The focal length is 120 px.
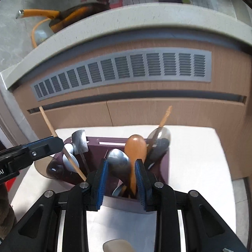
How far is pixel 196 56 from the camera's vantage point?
0.681 feet

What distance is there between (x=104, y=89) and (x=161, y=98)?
0.507ft

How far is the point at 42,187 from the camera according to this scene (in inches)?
9.22

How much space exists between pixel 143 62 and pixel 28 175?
0.480 meters

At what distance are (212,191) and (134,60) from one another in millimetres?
333

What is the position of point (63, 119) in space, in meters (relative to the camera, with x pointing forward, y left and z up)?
(0.423, 0.243, 0.026)

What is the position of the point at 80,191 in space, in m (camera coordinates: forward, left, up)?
(0.062, 0.028, -0.041)

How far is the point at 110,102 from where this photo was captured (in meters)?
0.342

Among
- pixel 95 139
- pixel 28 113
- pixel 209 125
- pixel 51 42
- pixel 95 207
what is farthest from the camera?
pixel 28 113

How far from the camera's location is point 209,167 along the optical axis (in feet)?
0.680

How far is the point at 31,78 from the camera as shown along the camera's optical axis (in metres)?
0.326

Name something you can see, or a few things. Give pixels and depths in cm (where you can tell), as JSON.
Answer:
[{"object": "dark spoon", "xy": [159, 141], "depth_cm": 15.1}, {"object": "wooden spoon", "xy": [136, 149], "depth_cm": 15.0}, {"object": "metal spoon", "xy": [119, 161]}, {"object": "maroon utensil holder", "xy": [163, 165], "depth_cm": 13.3}]

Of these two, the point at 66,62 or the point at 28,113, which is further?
the point at 28,113

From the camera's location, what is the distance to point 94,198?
0.061 meters

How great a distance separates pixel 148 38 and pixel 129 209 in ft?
1.118

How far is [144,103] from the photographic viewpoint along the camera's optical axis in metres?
0.321

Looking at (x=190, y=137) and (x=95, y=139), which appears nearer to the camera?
(x=95, y=139)

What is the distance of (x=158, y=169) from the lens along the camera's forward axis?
0.449 ft
